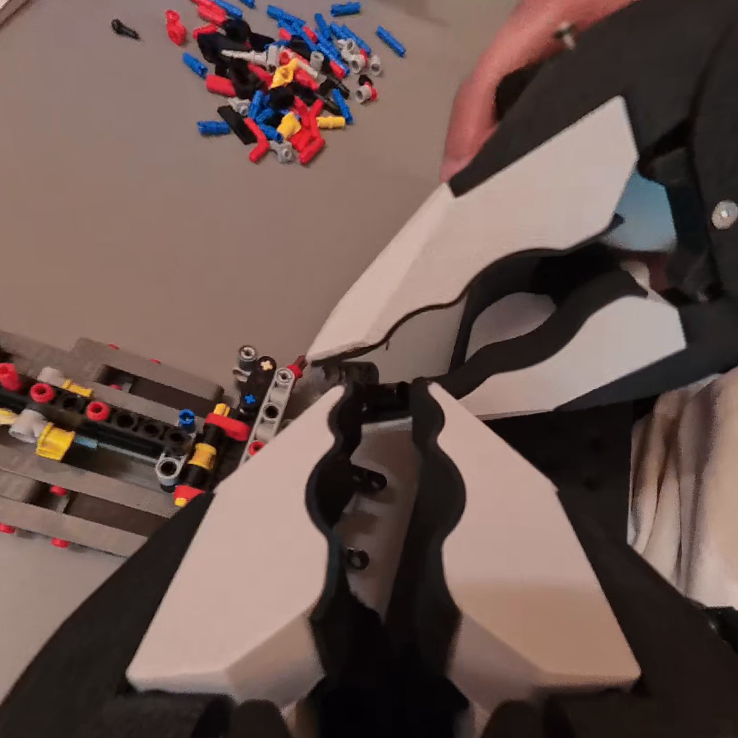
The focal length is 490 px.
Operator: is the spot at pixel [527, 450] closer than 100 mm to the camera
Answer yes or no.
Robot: No
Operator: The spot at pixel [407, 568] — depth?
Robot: About 18.1 cm from the camera.
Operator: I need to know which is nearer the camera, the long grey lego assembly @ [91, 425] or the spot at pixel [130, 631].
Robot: The spot at pixel [130, 631] is closest.
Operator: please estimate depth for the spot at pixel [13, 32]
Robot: I'd say 27.6 cm.
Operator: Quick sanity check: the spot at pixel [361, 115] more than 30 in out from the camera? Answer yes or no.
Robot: No
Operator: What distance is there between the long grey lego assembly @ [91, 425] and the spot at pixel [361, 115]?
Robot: Close to 25.4 cm.
